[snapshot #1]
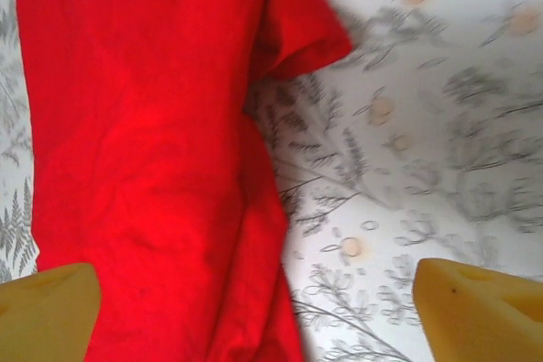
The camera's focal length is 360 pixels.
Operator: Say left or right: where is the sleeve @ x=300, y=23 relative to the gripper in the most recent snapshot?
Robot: Right
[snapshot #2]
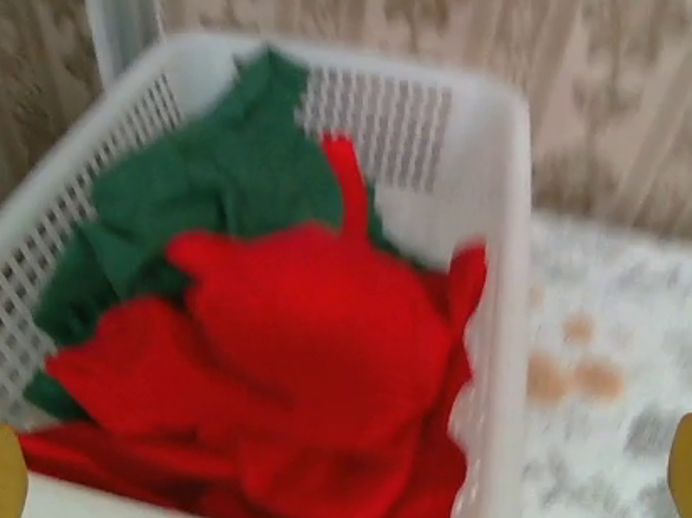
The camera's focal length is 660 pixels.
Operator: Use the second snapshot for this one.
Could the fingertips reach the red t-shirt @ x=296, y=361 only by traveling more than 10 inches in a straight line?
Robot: No
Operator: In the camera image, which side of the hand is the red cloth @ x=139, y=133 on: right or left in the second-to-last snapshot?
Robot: Left
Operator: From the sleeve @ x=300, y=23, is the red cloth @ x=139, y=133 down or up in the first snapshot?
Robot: Down
